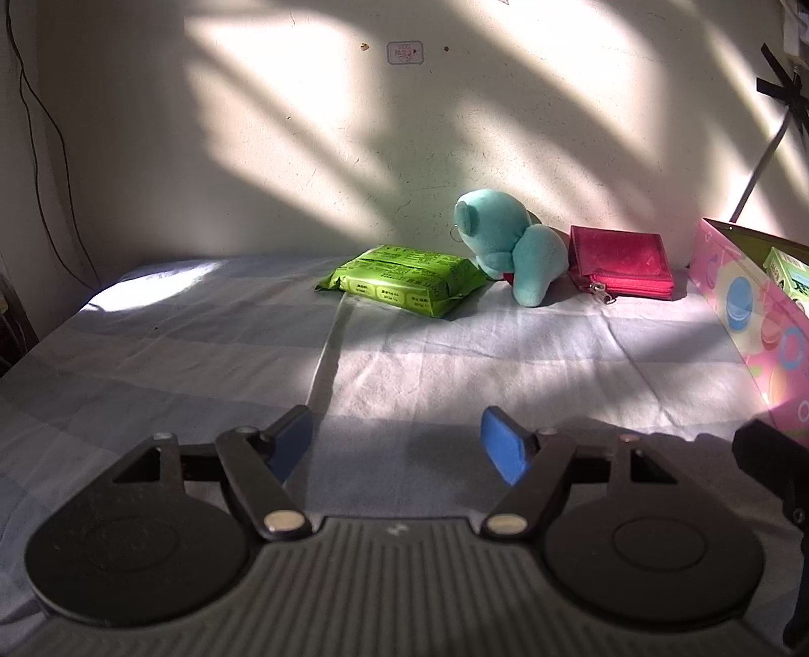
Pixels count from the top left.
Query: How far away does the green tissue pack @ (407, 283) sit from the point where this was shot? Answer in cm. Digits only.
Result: 29.2
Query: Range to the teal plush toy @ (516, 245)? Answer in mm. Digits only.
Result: 300
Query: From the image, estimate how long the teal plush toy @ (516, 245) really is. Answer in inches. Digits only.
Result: 4.0
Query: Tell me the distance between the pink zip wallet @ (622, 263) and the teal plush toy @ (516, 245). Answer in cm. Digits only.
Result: 10.8
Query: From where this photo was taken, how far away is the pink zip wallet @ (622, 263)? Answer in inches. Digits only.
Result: 11.7
